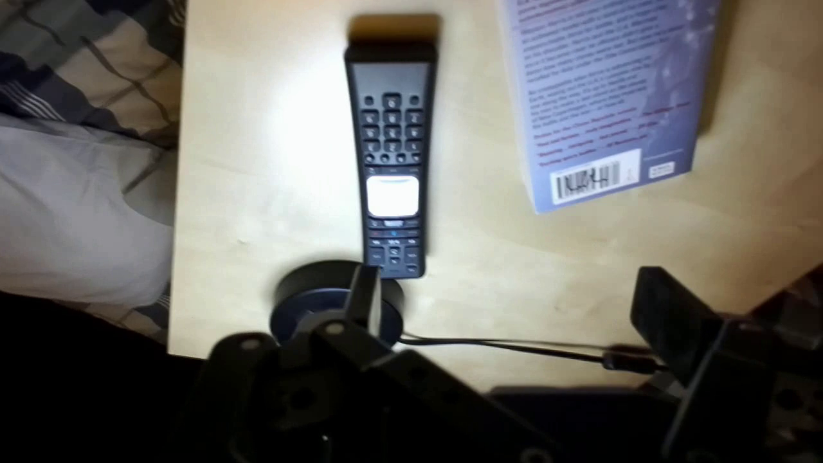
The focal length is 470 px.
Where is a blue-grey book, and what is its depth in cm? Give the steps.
Position in the image: (611, 96)
Edges: (517, 107), (701, 107)
Span in pixels = 701 - 517 = 184 px
Real span ≈ 11.2 cm
Distance from the camera = focal length · real span / span in pixels = 470 · 11.2 / 184 = 28.6 cm
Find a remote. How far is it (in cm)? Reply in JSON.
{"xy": [393, 137], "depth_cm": 28.6}
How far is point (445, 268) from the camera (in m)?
0.414
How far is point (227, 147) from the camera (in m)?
0.315
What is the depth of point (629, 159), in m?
0.301
